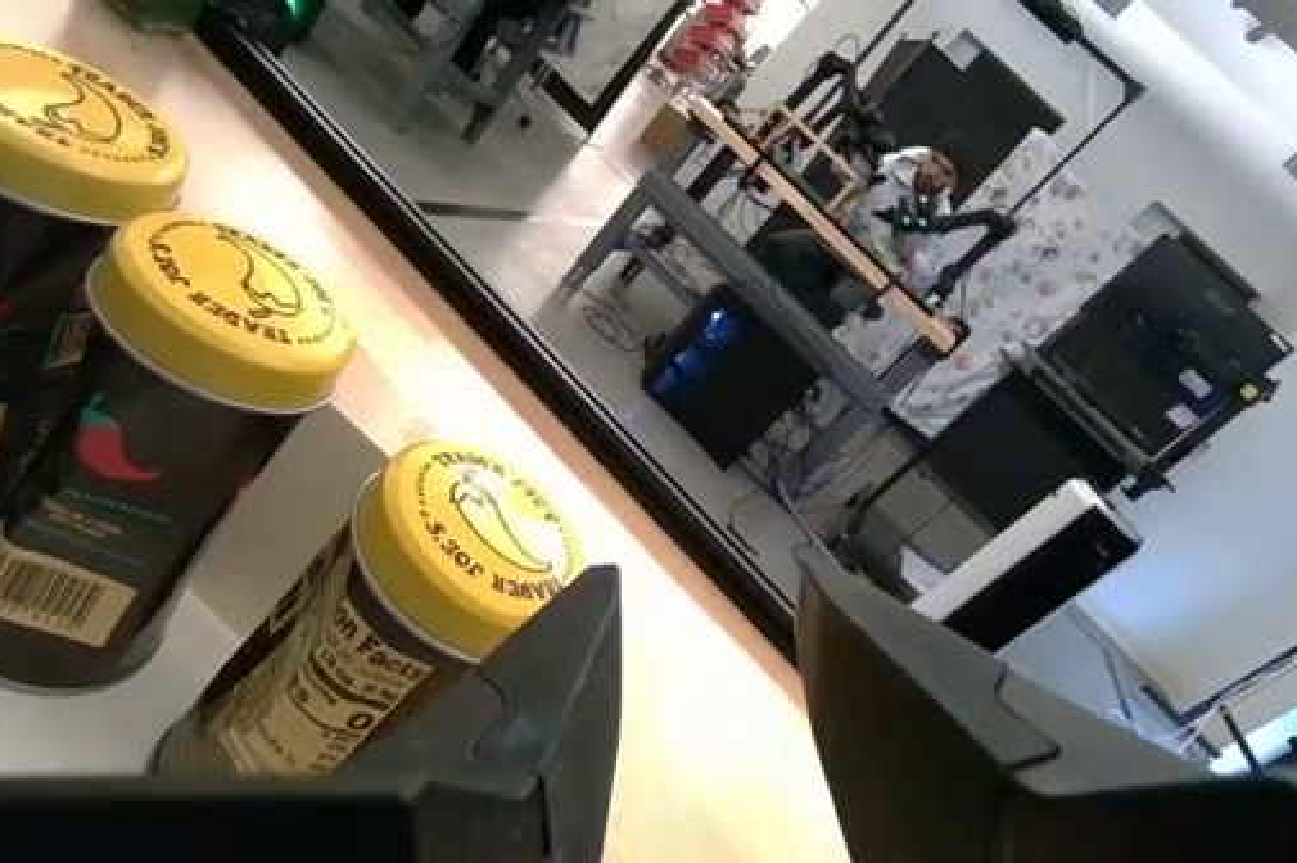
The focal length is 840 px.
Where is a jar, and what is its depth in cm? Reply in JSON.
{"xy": [219, 348], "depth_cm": 15.4}
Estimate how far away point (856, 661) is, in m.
0.086
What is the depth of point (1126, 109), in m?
3.565
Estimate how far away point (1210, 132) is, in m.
3.508
